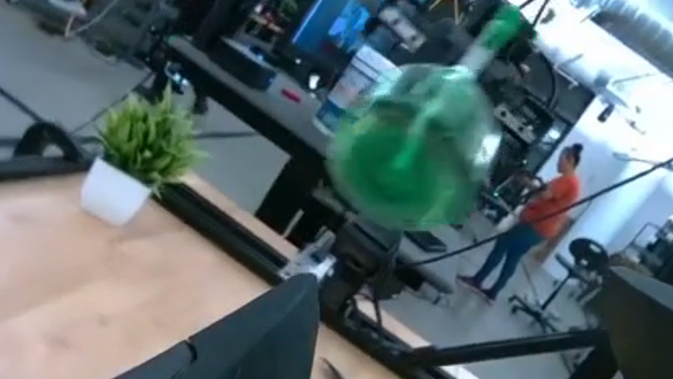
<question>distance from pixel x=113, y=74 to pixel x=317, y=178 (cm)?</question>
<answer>382.6cm</answer>
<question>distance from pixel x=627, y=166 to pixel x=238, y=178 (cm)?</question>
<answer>362.1cm</answer>
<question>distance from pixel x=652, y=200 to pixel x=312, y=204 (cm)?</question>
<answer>450.4cm</answer>
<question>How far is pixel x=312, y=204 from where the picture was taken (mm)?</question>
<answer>1124mm</answer>
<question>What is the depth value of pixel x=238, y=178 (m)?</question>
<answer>3.621m</answer>
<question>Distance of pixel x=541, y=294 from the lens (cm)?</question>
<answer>491.1cm</answer>
